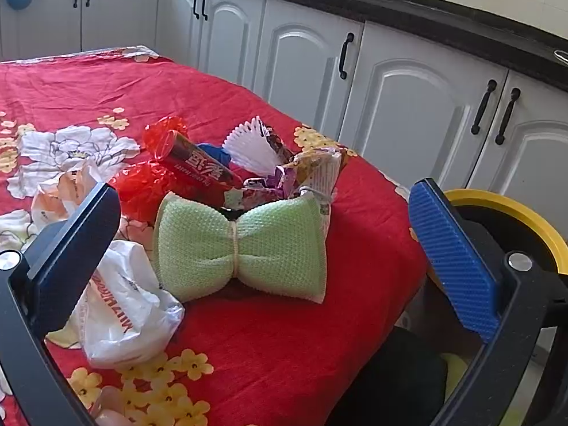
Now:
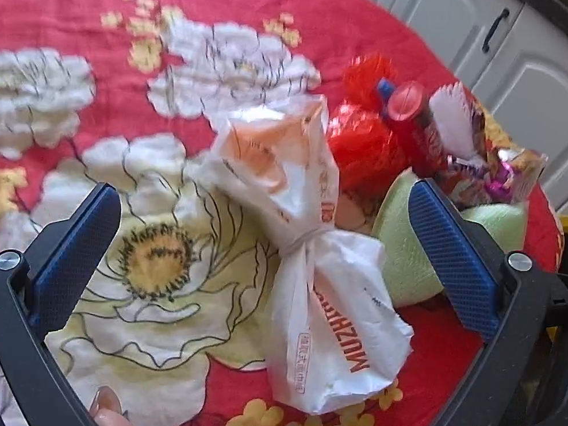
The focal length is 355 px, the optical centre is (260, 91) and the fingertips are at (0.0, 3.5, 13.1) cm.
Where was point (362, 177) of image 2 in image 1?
[144, 207]
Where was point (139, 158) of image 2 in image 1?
out of view
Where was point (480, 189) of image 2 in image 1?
[256, 194]
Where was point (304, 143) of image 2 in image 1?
[72, 186]
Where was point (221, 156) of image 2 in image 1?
[38, 210]
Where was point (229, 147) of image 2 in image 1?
[40, 202]
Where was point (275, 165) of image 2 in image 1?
[61, 205]
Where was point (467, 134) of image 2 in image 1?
[269, 155]
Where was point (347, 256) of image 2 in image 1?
[108, 253]
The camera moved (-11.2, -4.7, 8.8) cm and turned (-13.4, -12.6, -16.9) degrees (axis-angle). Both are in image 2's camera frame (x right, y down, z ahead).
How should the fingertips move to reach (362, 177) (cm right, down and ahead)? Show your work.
Match in image 1: (144, 207)
Lens distortion: too large to triangulate
Depth ≈ 21.5 cm
Right of the camera ≈ 6.5 cm
Down from the camera ≈ 5.5 cm
From the fingertips = (right, down, depth) − fingertips = (6.5, 5.5, 21.5) − (0.0, 3.5, 13.1) = (6.5, 2.0, 8.4) cm
Between the fingers? no
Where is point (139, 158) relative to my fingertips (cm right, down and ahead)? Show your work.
Match in image 1: out of view, so can't triangulate
Depth ≈ 20.6 cm
Right of the camera ≈ -7.4 cm
Down from the camera ≈ 4.1 cm
From the fingertips = (right, down, depth) − fingertips = (-7.4, 4.1, 20.6) − (0.0, 3.5, 13.1) = (-7.4, 0.6, 7.5) cm
Between the fingers? no
